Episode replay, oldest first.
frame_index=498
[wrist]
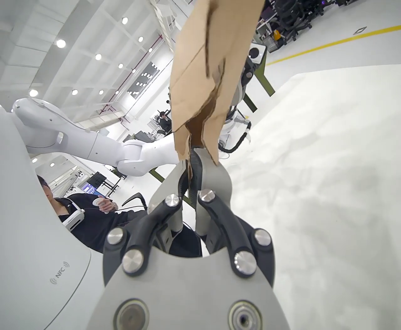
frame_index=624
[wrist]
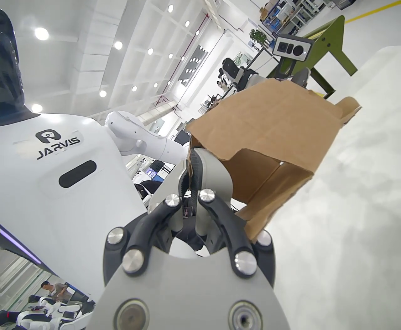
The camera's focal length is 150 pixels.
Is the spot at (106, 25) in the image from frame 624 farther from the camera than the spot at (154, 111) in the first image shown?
No

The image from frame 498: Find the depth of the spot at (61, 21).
2.91 meters

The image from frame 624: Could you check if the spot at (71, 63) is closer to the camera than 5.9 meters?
Yes

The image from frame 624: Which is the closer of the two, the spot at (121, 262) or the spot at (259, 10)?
The spot at (121, 262)

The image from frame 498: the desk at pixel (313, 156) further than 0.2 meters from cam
Yes

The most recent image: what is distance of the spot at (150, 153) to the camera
0.54 meters

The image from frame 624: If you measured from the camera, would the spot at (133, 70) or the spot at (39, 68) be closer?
The spot at (39, 68)

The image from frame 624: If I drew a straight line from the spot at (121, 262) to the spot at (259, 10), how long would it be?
7.16 meters

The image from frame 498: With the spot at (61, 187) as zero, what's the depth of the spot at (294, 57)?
-2.07 meters

